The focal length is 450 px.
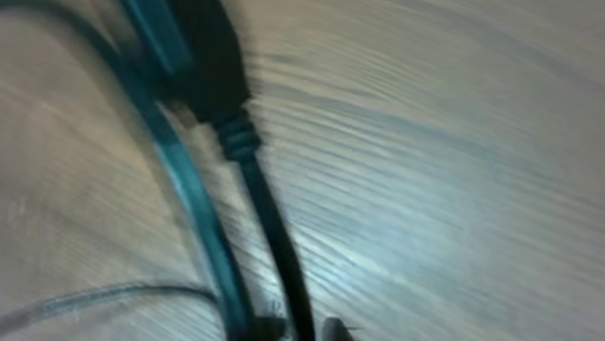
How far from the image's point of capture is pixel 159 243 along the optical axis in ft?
1.109

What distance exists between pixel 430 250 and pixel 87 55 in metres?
0.325

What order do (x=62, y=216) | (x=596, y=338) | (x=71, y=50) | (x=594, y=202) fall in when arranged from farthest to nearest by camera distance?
(x=71, y=50), (x=62, y=216), (x=594, y=202), (x=596, y=338)

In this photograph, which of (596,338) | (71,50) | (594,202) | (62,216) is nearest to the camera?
(596,338)

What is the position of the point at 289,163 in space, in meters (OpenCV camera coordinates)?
(-0.010, -0.005, 0.347)

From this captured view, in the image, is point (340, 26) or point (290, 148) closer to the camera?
point (290, 148)

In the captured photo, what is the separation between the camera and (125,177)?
35.5cm

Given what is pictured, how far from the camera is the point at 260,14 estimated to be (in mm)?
385

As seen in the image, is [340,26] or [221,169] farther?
[340,26]

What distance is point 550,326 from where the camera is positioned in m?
0.301

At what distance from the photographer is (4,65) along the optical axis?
39.2cm

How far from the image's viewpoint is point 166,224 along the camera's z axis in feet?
1.120

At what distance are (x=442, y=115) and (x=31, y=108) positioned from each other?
1.113ft

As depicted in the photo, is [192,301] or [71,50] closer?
[192,301]

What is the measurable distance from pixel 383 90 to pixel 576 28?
0.540 feet

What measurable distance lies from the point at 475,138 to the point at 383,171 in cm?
7.5

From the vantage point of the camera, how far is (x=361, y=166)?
342 millimetres

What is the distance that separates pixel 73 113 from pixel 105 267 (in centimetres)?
13.2

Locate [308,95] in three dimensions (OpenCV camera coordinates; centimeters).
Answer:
(0.5, -6.0, 36.1)

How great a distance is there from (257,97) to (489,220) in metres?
0.200

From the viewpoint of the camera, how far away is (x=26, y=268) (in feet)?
1.118

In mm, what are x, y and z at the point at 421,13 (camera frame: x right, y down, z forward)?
(99, -131, 373)

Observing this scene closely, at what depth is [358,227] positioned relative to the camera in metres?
0.330
